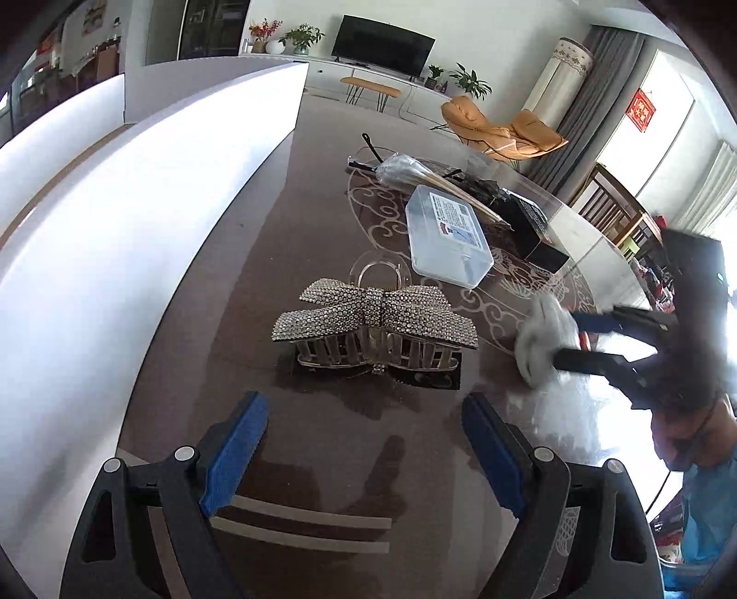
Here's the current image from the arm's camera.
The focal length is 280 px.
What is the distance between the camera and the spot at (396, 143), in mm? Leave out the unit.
374
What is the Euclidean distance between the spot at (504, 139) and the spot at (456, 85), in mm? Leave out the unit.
1316
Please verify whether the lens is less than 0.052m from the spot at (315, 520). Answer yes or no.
No.
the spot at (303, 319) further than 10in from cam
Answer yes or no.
No.
